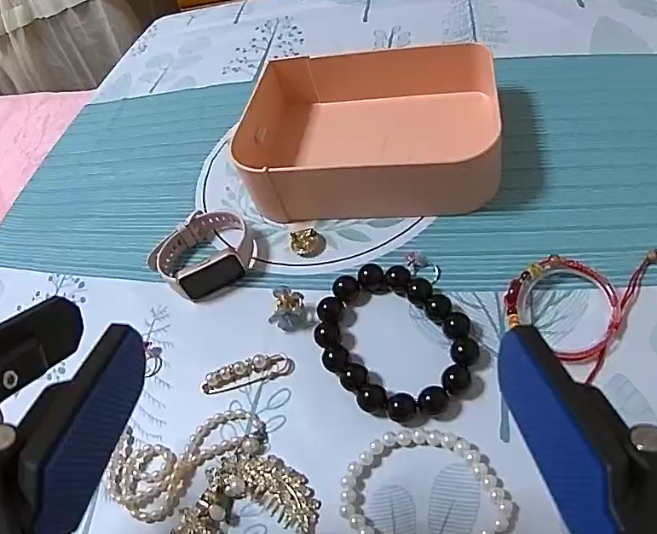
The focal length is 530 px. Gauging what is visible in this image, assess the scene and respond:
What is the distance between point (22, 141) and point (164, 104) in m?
0.491

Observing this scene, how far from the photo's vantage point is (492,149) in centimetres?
28.3

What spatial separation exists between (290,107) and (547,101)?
0.677 ft

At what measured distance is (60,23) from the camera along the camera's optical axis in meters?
1.316

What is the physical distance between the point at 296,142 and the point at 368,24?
0.186 meters

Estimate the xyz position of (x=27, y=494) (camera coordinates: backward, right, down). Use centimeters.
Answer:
(-6.7, -4.7, 3.8)

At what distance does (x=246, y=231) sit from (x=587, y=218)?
0.704ft

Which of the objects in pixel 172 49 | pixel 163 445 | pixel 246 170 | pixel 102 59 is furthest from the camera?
pixel 102 59

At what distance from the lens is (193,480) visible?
257 mm

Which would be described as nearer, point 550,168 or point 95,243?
point 550,168

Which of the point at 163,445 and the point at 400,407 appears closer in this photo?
the point at 400,407

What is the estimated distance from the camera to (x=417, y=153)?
1.171 ft

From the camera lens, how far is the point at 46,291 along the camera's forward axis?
14.55 inches

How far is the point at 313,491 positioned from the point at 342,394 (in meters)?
0.054

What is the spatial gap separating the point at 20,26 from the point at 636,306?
1772 millimetres

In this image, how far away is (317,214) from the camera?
0.338m

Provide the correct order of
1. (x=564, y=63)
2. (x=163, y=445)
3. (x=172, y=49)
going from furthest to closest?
(x=172, y=49) → (x=564, y=63) → (x=163, y=445)

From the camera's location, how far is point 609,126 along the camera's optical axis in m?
0.325

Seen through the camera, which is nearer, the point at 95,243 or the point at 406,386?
the point at 406,386

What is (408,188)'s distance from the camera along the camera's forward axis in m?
0.305

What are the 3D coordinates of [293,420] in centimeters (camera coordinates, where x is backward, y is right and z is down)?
(-26.7, -1.8, 8.1)

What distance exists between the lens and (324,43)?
18.98 inches

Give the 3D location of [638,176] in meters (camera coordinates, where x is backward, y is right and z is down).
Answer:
(-0.295, 0.204, -0.052)
